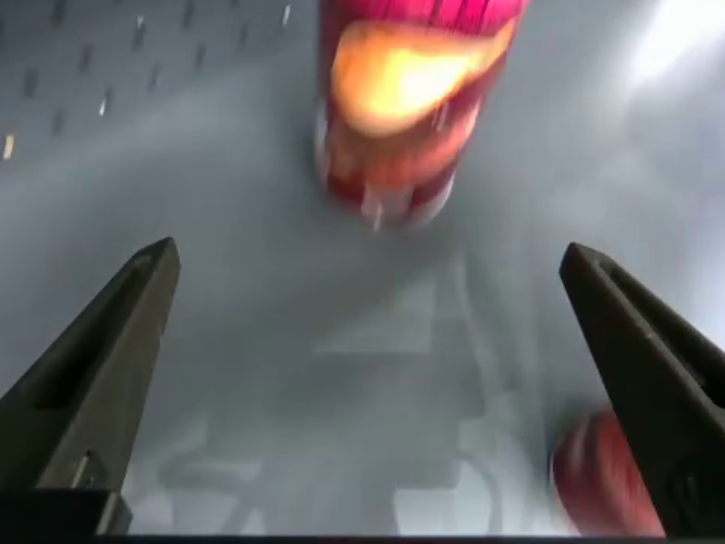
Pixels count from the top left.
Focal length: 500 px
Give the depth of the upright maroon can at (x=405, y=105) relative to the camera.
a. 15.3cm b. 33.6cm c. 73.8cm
a
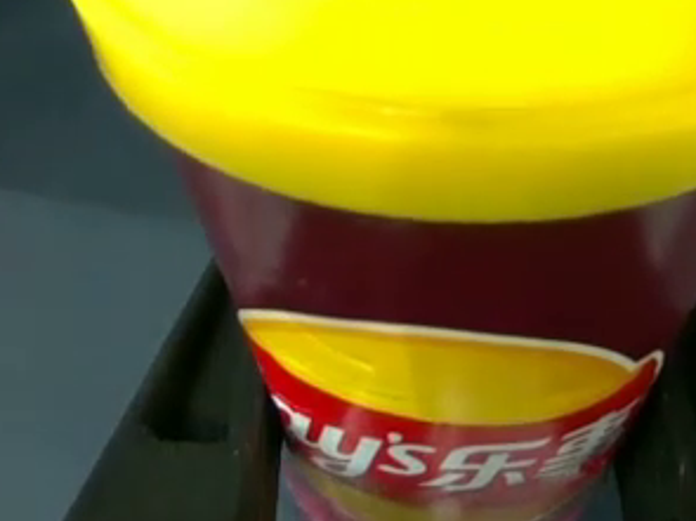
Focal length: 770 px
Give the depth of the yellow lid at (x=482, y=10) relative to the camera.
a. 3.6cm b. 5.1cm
b
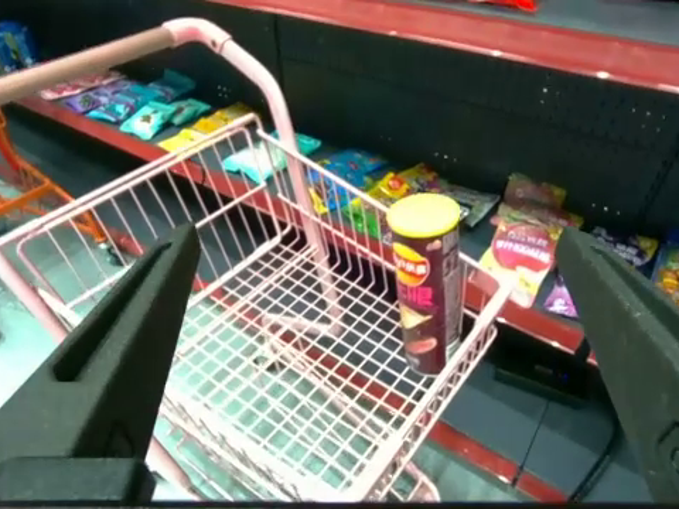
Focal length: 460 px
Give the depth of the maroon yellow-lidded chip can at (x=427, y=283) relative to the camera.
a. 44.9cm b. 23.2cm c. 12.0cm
a
